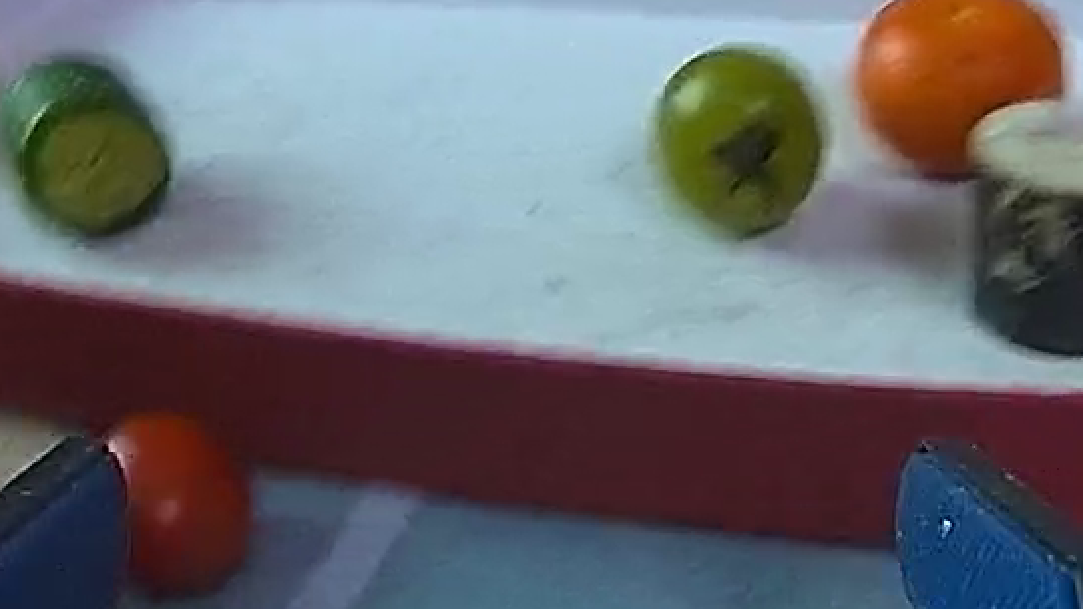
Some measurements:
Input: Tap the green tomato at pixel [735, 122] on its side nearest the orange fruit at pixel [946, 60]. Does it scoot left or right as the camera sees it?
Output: left
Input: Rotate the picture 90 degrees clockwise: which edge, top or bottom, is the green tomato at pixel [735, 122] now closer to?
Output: bottom
